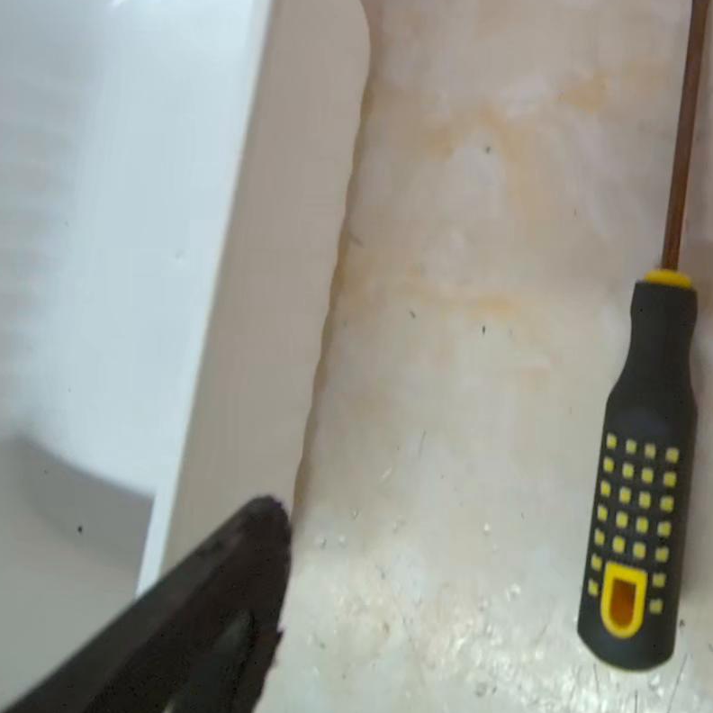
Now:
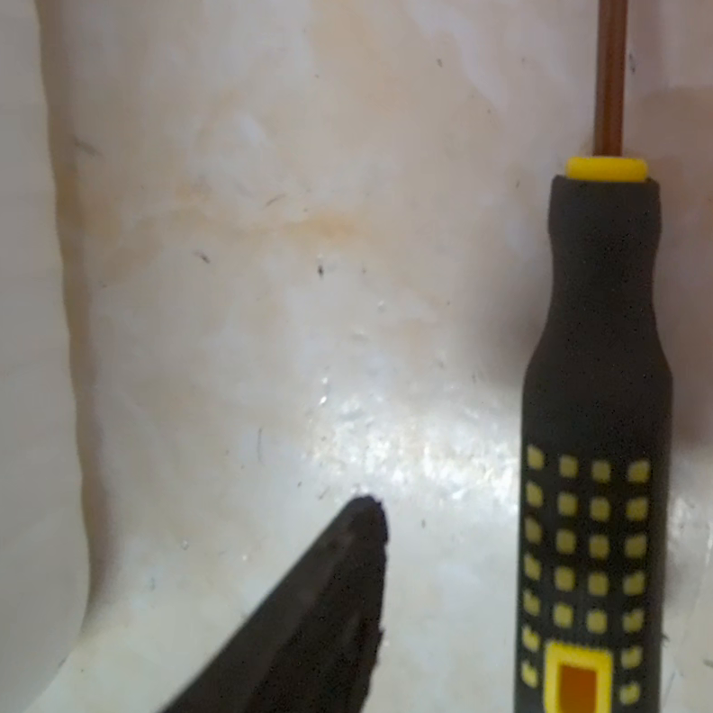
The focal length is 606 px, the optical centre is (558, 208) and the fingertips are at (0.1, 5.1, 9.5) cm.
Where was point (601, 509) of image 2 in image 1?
[648, 476]
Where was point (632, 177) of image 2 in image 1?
[682, 285]
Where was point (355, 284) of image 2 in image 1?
[503, 341]
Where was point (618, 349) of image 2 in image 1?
[664, 385]
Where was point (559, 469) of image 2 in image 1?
[625, 448]
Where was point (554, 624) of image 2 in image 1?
[612, 550]
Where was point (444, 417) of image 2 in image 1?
[548, 436]
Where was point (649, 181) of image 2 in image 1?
[692, 290]
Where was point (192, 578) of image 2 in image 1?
[353, 541]
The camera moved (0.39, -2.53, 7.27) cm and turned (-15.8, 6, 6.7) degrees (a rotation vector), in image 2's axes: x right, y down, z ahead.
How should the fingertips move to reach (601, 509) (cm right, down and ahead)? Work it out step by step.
Match in image 1: (648, 476)
Lens distortion: small
With the camera's turn undone = (648, 476) rotated by (15.8, -6, -6.7) degrees = (598, 285)
Shift in y = 285 − 509 = -224 px
Pixels from centre = 285 − 208 = 77 px
Depth = (focal length × move down − pixels from centre × move ahead) / shift = (606 × (-2.53) − 77 × 7.27) / (-224) = (-1533.18 − 559.79) / (-224) = -2092.97 / (-224) = 9.3 cm
Right of the camera ≈ 0.7 cm
Down from the camera ≈ 4.3 cm
Offset = (right, down, depth) − fingertips = (0.7, 4.3, 9.3) − (0.1, 5.1, 9.5) = (0.6, -0.8, -0.2) cm
Between the fingers? yes
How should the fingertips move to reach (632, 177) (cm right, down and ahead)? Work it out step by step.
Match in image 1: (682, 285)
Lens distortion: small, but non-square pixels can throw off triangulation
Depth by eye ≈ 9.7 cm
Right of the camera = (x − centre x) × depth / focal length = (632 − 558) × 9.7 / 606 = 1.2 cm
Down from the camera = (y − centre y) × depth / focal length = (177 − 208) × 9.7 / 606 = -0.5 cm
Offset = (right, down, depth) − fingertips = (1.2, -0.5, 9.7) − (0.1, 5.1, 9.5) = (1.1, -5.6, 0.2) cm
Between the fingers? no
